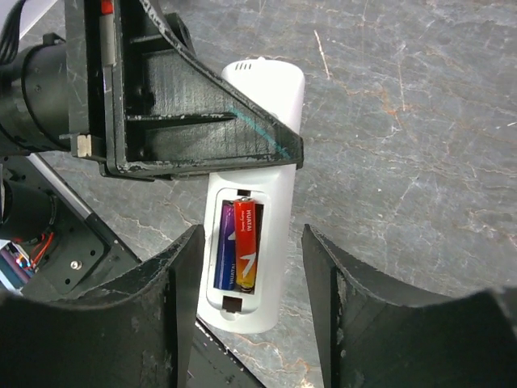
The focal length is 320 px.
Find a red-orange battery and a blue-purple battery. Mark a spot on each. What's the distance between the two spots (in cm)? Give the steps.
Red-orange battery: pixel (246, 242), depth ~ 15.2 cm
Blue-purple battery: pixel (225, 246), depth ~ 15.5 cm
Offset in the image plane ~ 1.1 cm
Depth offset = 15.5 - 15.2 = 0.3 cm
Distance = sqrt(offset in the image plane**2 + depth offset**2) = sqrt(1.1**2 + 0.3**2) = 1.1 cm
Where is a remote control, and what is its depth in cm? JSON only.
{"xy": [279, 194], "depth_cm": 15.6}
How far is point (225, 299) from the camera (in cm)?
15.8
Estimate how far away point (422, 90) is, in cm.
33.7
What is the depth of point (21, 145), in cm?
17.8
